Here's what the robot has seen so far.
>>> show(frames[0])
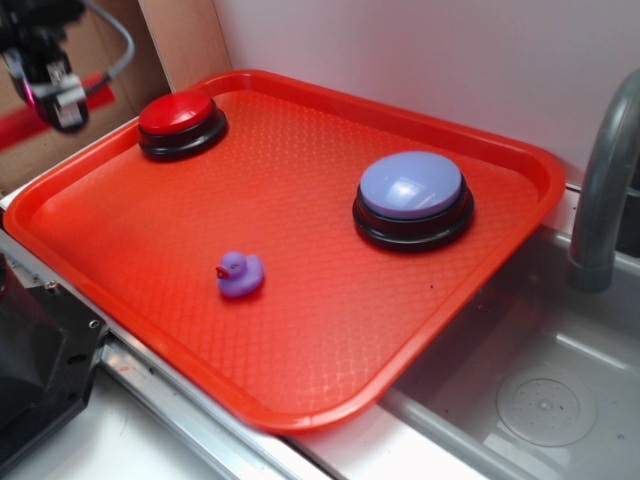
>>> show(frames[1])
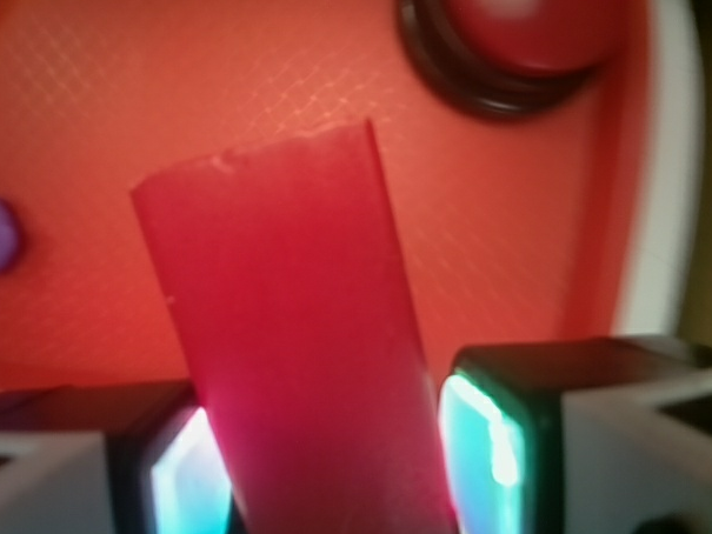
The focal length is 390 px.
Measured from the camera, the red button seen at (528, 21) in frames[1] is 13.0 cm away.
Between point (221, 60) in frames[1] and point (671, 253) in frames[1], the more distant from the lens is point (671, 253) in frames[1].
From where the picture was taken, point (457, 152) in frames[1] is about 16.1 cm away.
